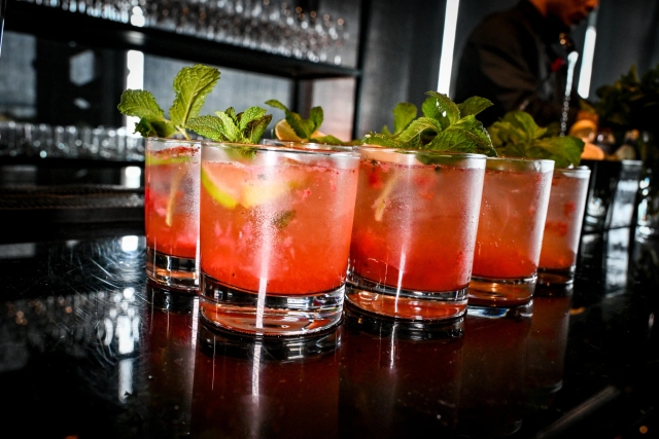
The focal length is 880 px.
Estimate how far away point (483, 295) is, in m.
0.56
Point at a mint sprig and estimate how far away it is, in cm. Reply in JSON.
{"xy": [441, 127], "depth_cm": 51.3}
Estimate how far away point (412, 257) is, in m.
0.51
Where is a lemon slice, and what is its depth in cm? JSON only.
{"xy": [290, 133], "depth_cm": 61.5}
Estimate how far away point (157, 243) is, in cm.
55.2
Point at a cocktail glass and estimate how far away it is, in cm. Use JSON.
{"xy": [274, 236], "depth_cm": 46.5}
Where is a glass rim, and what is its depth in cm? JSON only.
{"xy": [278, 148], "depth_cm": 45.8}
